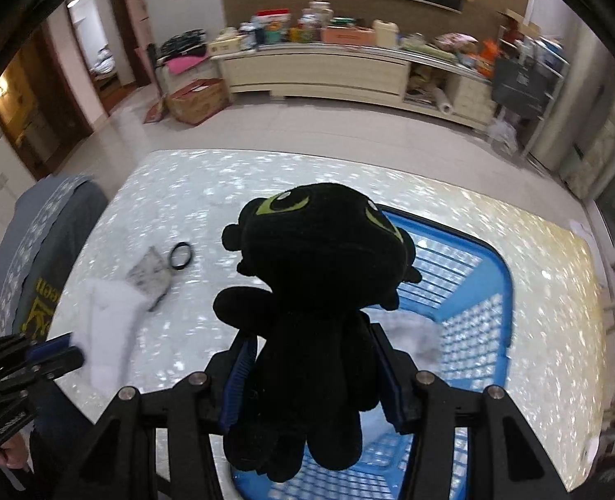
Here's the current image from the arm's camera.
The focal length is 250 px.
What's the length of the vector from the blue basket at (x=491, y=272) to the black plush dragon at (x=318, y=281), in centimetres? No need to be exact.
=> 21 centimetres
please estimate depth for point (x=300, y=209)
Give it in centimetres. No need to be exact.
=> 8 centimetres
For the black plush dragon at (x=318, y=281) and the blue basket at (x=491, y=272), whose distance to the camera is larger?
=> The blue basket
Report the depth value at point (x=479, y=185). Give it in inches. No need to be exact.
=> 40 inches
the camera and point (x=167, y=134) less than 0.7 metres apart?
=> No
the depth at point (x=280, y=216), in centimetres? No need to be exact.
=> 8 centimetres
